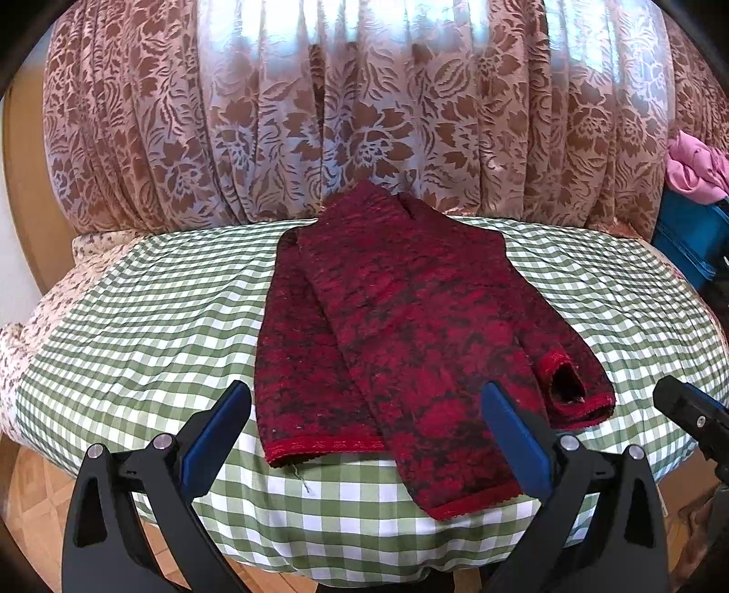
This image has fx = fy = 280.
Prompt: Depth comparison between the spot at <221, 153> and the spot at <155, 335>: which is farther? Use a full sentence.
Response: In this photo, of the spot at <221, 153> and the spot at <155, 335>, the more distant one is the spot at <221, 153>.

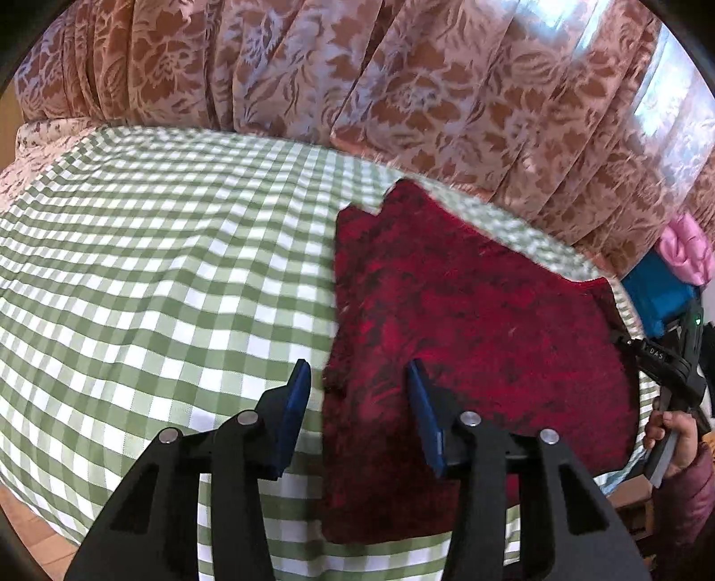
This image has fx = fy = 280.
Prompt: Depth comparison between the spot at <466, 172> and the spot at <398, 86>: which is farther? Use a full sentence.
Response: In this photo, of the spot at <466, 172> and the spot at <398, 86>, the more distant one is the spot at <466, 172>.

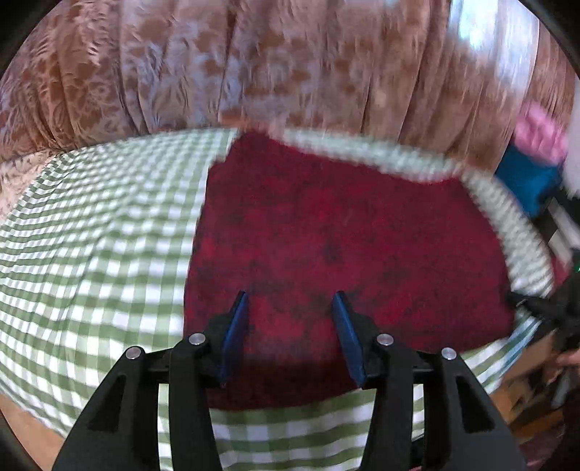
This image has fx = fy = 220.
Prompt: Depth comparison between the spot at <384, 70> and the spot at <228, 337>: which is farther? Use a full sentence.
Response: In this photo, of the spot at <384, 70> and the spot at <228, 337>, the more distant one is the spot at <384, 70>.

